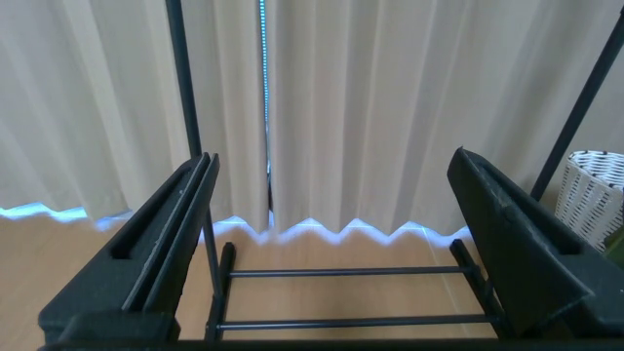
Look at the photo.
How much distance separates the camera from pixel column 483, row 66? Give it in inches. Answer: 30.3
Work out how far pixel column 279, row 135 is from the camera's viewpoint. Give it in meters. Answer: 0.859
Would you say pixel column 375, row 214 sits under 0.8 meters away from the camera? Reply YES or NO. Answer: NO
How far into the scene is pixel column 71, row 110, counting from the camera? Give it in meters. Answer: 0.889
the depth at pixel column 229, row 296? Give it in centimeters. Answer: 87.7
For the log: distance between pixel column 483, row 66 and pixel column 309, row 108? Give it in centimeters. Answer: 44.4
